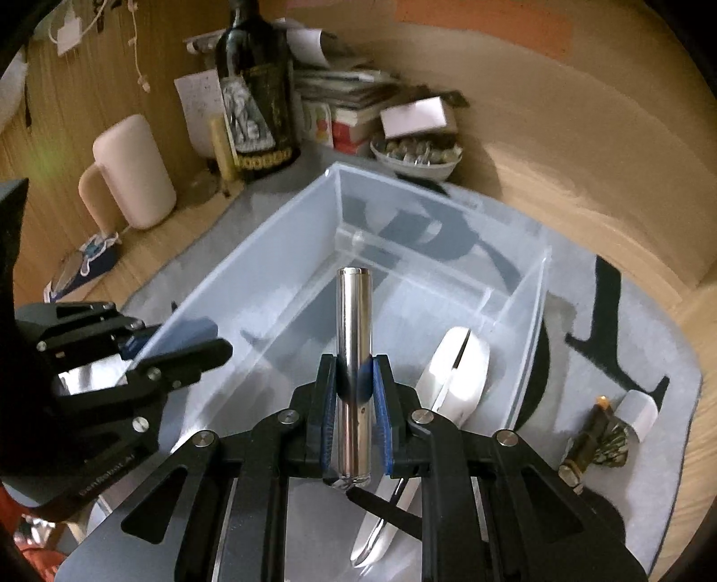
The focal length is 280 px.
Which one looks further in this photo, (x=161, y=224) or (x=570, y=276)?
(x=161, y=224)

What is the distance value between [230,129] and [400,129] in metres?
0.186

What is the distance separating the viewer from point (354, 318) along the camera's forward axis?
4.56 inches

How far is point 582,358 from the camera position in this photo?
171 millimetres

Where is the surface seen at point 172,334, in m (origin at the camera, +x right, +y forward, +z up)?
(-0.091, 0.120, -0.019)

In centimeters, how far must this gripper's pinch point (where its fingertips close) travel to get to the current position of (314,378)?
5.7

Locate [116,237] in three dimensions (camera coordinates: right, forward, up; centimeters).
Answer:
(-29.9, 25.2, 7.7)

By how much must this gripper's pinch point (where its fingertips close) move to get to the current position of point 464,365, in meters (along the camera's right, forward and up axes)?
(0.059, 0.007, 0.000)

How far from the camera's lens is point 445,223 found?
0.175m

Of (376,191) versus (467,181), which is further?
(467,181)

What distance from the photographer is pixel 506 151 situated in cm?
27.1

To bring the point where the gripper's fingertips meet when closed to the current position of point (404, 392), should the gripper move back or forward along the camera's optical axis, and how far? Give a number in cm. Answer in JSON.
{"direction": "back", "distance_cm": 3.2}

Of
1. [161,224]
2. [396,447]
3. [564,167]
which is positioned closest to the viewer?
[396,447]

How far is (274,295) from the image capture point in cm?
19.4

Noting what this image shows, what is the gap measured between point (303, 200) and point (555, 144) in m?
0.300

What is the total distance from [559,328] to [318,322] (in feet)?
0.672

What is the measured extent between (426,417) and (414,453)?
0.045 ft

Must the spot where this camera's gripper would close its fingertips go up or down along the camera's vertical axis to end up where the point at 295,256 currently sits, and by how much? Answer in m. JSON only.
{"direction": "up", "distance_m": 0.066}

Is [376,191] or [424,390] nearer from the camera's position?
[424,390]

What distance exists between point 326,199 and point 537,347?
20.2 centimetres

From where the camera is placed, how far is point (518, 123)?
23.5 centimetres

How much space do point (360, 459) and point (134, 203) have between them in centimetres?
37.5

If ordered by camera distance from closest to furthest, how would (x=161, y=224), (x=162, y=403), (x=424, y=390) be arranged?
(x=162, y=403)
(x=424, y=390)
(x=161, y=224)

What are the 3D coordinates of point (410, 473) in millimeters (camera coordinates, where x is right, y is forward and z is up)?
(17, 66, -50)

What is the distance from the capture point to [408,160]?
0.265 metres

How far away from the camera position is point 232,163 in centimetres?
32.7

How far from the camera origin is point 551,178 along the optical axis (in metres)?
0.254
